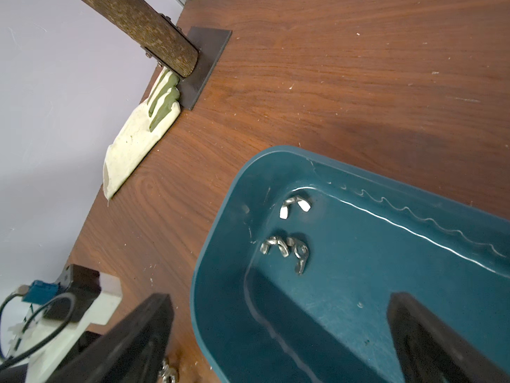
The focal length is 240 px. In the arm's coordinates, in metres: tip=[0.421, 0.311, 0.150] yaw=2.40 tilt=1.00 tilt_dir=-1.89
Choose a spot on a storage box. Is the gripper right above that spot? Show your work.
Storage box: at (216, 290)
Where the gripper would land: (353, 297)
Error right in the picture ~ -0.116 m
Error up in the picture ~ 0.002 m
Picture right, in the arm's axes = (cos(yaw), sin(yaw)) = (cos(2.40), sin(2.40)) = (-0.737, 0.675)
Picture up, in the arm's axes = (-sin(yaw), cos(yaw)) = (-0.675, -0.737)
Move = error right * picture right + error up * picture up = -0.116 * (-0.737, 0.675) + 0.002 * (-0.675, -0.737) = (0.084, -0.080) m
Target = tip + move = (0.421, 0.311) + (0.084, -0.080) = (0.505, 0.231) m
Length of the move = sqrt(0.084**2 + (-0.080)**2) = 0.116 m
Lined up (within 0.02 m)? 0.116 >= 0.02, so no
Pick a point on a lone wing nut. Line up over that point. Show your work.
Lone wing nut: at (304, 205)
Where the gripper would land: (353, 297)
Error right in the picture ~ -0.035 m
Error up in the picture ~ 0.075 m
Picture right, in the arm's axes = (cos(yaw), sin(yaw)) = (cos(2.40), sin(2.40)) = (-0.737, 0.675)
Picture up, in the arm's axes = (-sin(yaw), cos(yaw)) = (-0.675, -0.737)
Move = error right * picture right + error up * picture up = -0.035 * (-0.737, 0.675) + 0.075 * (-0.675, -0.737) = (-0.025, -0.079) m
Target = tip + move = (0.421, 0.311) + (-0.025, -0.079) = (0.396, 0.232) m
Length of the move = sqrt((-0.025)**2 + (-0.079)**2) = 0.083 m
Lined up before moving (within 0.02 m)? 0.083 >= 0.02, so no
